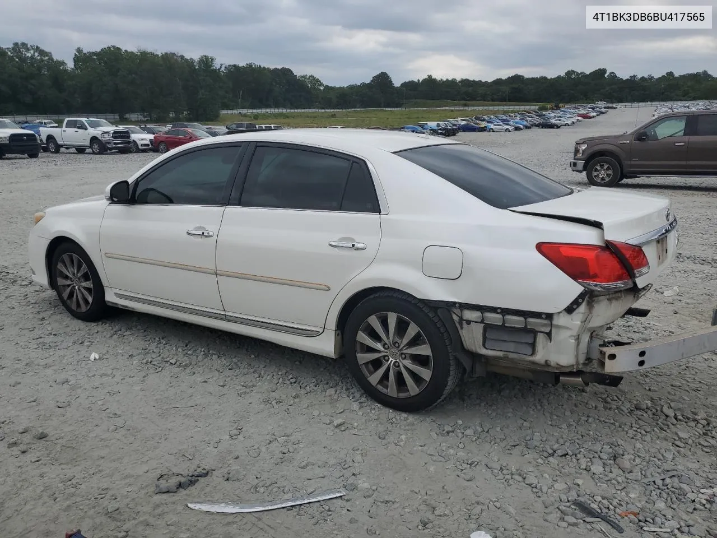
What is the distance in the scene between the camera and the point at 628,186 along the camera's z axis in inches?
574

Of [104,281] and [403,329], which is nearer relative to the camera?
[403,329]

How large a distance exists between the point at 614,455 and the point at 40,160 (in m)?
26.6

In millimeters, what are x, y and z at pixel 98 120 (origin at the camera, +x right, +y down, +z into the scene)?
(-13143, -7529, 30188)

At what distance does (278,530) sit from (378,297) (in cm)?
138

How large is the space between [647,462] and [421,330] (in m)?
1.34

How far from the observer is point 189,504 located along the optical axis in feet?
9.22

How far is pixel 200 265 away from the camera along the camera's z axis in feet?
13.7

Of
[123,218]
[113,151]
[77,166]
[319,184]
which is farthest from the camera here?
[113,151]

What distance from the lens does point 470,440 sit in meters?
3.34

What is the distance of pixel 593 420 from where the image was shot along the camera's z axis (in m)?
3.52

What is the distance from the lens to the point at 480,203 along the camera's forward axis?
3.32m

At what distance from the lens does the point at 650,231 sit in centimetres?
328

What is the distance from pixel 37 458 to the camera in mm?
3182

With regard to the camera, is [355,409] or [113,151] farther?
[113,151]

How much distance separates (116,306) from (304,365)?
5.68 feet

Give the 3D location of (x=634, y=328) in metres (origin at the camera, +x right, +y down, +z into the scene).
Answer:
(2.28, 0.49, 4.93)

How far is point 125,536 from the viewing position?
2.61 m

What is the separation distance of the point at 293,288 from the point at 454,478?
151 cm

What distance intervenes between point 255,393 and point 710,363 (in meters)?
3.23

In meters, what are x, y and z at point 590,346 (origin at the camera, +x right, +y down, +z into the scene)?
(1.21, 0.41, 3.11)

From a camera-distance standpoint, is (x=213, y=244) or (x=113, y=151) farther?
(x=113, y=151)

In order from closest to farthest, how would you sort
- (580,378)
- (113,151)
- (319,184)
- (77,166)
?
1. (580,378)
2. (319,184)
3. (77,166)
4. (113,151)
